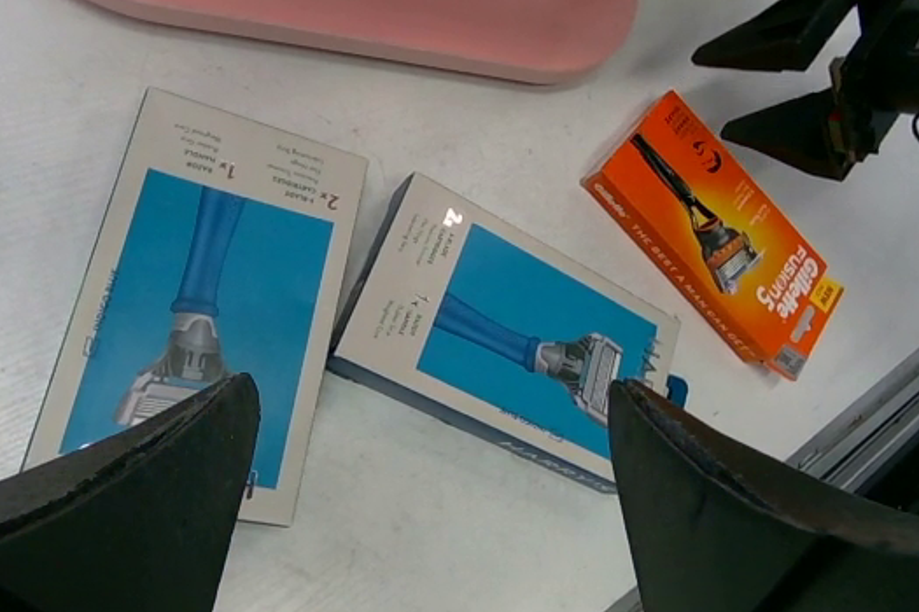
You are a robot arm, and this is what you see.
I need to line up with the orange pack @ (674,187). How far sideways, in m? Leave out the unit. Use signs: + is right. 0.145
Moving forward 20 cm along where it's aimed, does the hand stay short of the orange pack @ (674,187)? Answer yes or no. yes
